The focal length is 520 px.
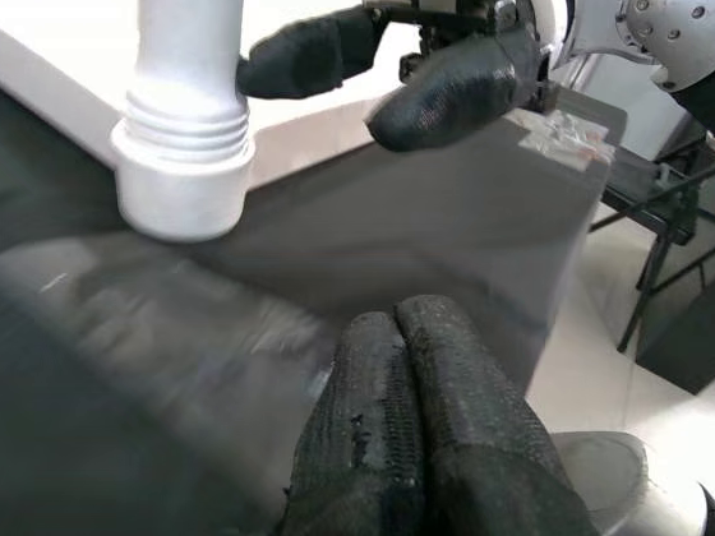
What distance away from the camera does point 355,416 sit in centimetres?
6.3

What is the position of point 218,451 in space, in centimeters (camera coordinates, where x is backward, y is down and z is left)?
(-17.1, 6.0, 4.5)

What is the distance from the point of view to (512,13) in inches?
7.59

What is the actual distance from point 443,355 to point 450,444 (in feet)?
0.05

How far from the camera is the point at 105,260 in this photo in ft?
0.73

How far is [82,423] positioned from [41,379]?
0.02 meters

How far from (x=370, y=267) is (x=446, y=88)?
0.396 feet

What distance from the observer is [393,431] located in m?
0.06

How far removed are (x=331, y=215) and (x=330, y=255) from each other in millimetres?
39

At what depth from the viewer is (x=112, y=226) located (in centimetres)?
24.1

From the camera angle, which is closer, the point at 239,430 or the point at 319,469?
the point at 319,469

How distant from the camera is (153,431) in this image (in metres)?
0.17

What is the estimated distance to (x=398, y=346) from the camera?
7.7 cm

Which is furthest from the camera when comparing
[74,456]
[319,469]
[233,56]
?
[233,56]

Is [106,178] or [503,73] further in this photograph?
[106,178]

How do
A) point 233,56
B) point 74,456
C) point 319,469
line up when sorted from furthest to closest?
point 233,56 → point 74,456 → point 319,469

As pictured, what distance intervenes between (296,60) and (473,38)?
0.07 meters

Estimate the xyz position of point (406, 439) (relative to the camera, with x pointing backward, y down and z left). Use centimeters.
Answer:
(-6.2, 2.0, -0.6)

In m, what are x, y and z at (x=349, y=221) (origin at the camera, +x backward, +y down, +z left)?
(-0.297, -0.027, 0.004)

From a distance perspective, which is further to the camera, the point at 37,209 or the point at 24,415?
the point at 37,209

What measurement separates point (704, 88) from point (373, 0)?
0.508 ft

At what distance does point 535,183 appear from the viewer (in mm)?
409

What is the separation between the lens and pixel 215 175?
236 mm
